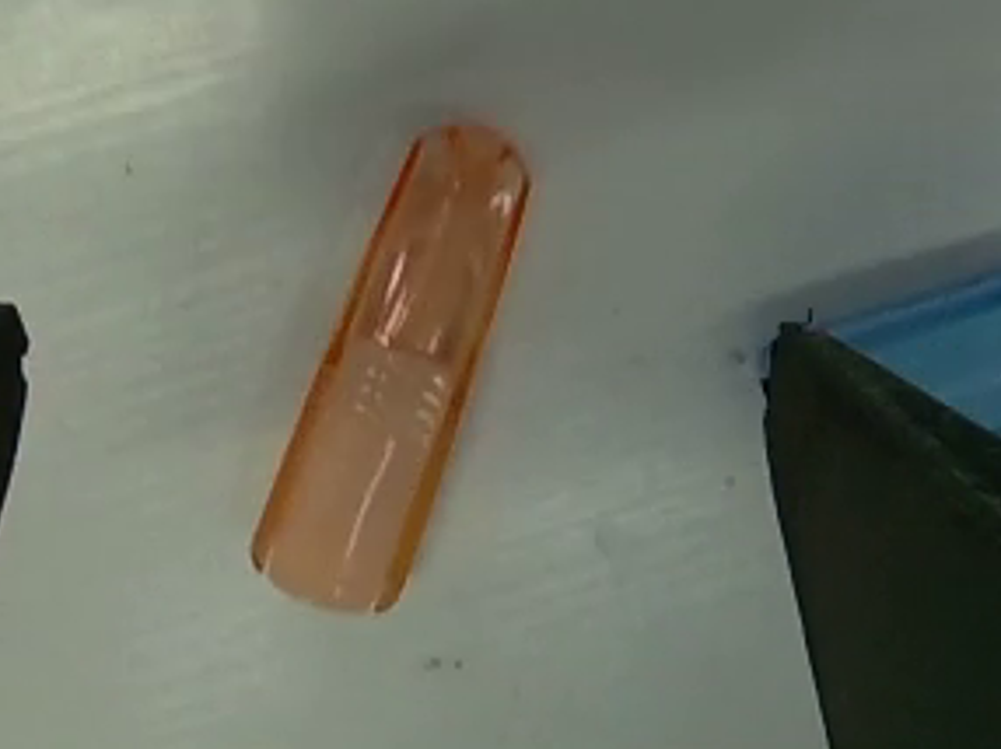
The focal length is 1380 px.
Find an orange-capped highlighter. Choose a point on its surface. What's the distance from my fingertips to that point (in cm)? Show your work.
Where the fingertips would meet: pixel (385, 348), depth ≈ 14.9 cm
Orange-capped highlighter: pixel (358, 477), depth ≈ 22.8 cm
Ahead = object depth − fingertip depth = 22.8 − 14.9 = 7.9 cm
Right of the fingertips ≈ -0.8 cm
Down from the fingertips ≈ 3.0 cm
Total distance = √(ahead² + right² + down²) = √(7.9² + (-0.8)² + 3.0²) = 8.5 cm
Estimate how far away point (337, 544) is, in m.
0.23
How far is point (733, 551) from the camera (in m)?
0.24
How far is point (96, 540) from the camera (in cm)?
24.6
